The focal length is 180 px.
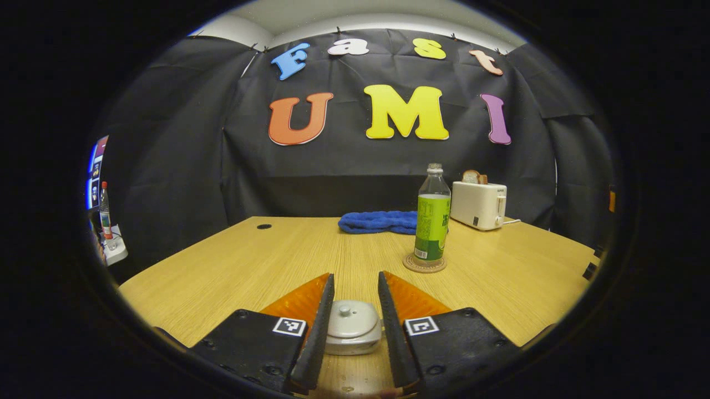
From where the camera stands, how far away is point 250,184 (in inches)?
27.90

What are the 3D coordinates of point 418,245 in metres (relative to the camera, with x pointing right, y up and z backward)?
(0.116, -0.091, -0.299)

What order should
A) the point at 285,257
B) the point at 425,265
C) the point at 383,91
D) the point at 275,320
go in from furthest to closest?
the point at 383,91, the point at 285,257, the point at 425,265, the point at 275,320

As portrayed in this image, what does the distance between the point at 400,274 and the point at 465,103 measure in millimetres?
812

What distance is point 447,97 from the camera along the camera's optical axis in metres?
0.570

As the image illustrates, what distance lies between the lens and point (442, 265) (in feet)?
0.942

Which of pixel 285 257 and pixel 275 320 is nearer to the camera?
pixel 275 320

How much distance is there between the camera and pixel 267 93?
0.681 metres

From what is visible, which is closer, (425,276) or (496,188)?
(425,276)

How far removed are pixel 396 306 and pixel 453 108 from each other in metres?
0.817

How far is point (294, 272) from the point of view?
0.282m

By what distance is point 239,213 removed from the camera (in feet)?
2.369

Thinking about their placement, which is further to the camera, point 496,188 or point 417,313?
point 496,188

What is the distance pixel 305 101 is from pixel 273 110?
16.9 centimetres

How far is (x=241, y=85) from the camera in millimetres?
653

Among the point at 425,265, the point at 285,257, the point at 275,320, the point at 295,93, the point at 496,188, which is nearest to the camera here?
the point at 275,320

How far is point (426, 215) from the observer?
28.0 cm

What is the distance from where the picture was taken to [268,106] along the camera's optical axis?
26.94 inches

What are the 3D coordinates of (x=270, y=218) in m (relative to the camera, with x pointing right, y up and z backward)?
(-0.339, -0.078, -0.653)

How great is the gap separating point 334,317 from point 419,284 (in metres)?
0.197

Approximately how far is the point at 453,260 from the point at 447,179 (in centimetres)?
41.5

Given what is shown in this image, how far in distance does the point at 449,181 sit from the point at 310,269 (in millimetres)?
594

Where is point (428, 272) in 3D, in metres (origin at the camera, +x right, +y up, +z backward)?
(0.130, -0.142, -0.270)
